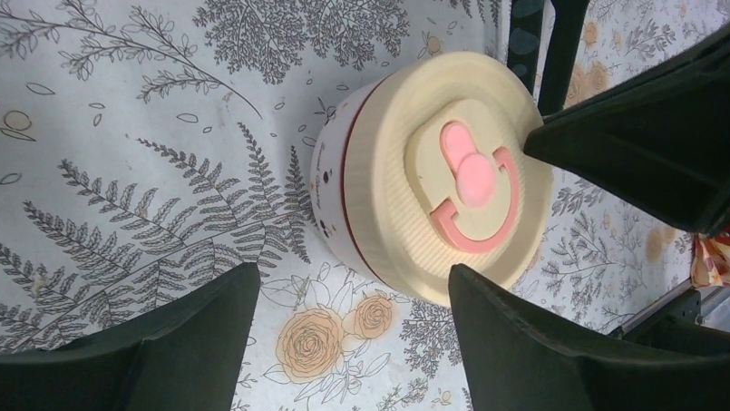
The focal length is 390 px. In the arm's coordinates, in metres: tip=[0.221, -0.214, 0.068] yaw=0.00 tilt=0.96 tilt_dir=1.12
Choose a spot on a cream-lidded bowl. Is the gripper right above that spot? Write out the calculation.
Cream-lidded bowl: at (431, 190)
Going straight down, the gripper lands at: (292, 254)
Offset right in the image ≈ 0.035 m
Offset up in the image ≈ 0.031 m
Image right, in the arm's axes = (cos(yaw), sin(yaw)) = (cos(0.00), sin(0.00)) = (1.000, 0.000)
Image up, in the arm's axes = (-sin(yaw), cos(yaw)) = (0.000, 1.000)
Move = offset right × image right + offset up × image up = 0.035 × (1.000, 0.000) + 0.031 × (0.000, 1.000) = (0.035, 0.031) m
New position = tip + move = (0.221, -0.214) + (0.035, 0.031) = (0.256, -0.183) m
Distance to move = √(0.035² + 0.031²) = 0.047 m
Lined up (within 0.02 m)? 0.047 ≥ 0.02, so no
